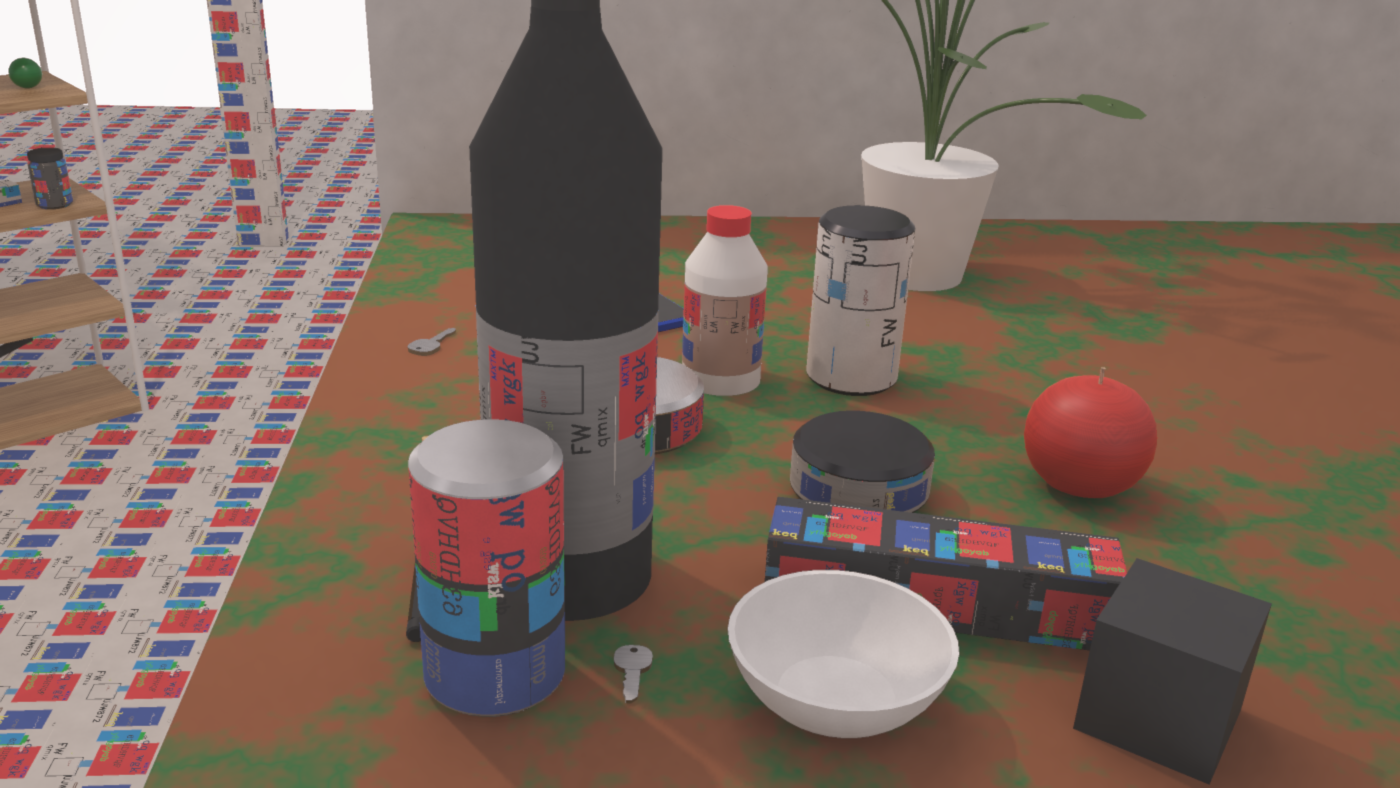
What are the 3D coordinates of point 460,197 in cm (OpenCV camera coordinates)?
(-23.3, -19.1, 121.2)

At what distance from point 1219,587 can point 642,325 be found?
293 millimetres

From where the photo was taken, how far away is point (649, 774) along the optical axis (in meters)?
0.537

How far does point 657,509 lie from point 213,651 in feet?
0.835

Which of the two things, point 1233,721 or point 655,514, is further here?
point 655,514

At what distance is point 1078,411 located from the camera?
0.731 metres

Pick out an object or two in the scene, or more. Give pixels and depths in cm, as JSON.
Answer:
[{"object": "bowl", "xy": [842, 651], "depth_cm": 61.0}, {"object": "can", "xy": [859, 299], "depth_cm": 84.7}]

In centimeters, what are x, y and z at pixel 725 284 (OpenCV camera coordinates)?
(1.7, -7.4, 83.9)

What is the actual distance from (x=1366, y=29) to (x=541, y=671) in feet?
3.568

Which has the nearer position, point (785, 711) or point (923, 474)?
point (785, 711)

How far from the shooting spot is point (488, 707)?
0.558 meters

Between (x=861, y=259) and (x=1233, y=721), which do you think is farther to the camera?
(x=861, y=259)

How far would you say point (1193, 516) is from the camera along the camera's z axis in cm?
75.1

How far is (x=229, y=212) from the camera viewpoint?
3800 millimetres

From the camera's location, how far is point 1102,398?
0.733m

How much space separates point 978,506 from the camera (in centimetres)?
75.1

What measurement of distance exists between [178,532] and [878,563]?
6.169ft

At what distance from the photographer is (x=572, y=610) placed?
2.067ft
